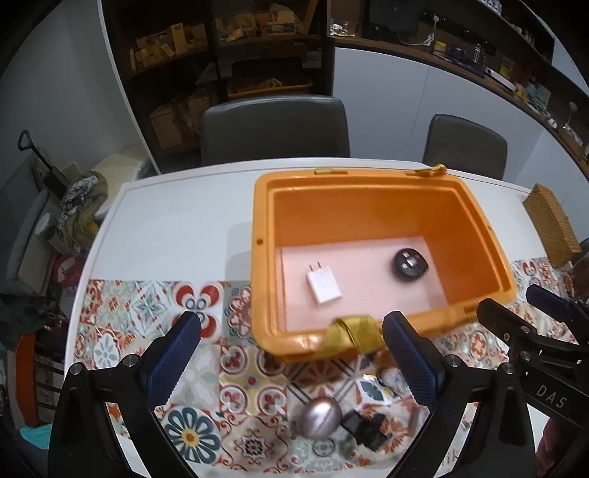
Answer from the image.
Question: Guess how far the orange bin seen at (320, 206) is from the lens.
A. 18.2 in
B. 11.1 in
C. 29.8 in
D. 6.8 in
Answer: B.

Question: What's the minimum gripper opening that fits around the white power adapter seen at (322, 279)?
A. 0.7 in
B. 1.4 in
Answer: B.

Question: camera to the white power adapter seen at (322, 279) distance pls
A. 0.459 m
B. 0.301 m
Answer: B.

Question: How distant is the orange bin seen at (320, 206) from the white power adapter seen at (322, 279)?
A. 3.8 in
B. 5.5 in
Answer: A.

